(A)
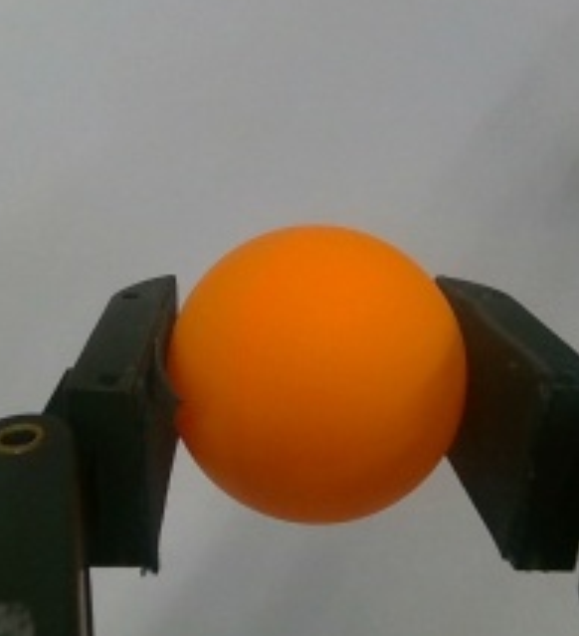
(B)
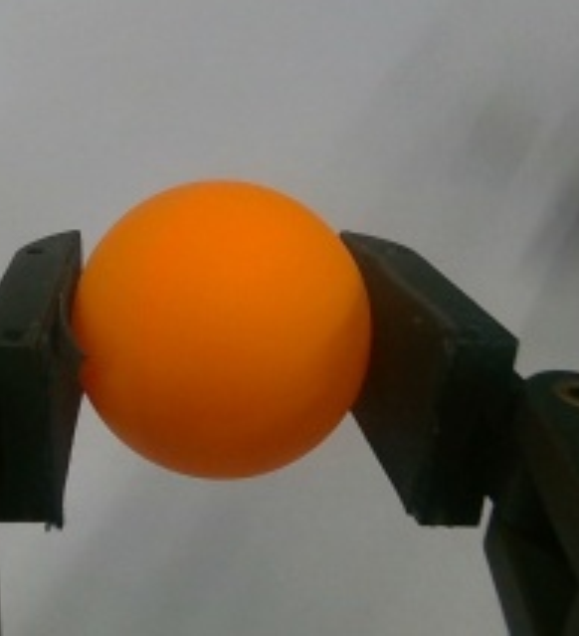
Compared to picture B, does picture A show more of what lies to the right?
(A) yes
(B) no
(B) no
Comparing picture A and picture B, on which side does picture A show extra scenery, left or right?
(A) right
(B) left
(B) left
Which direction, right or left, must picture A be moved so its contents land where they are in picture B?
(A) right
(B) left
(B) left
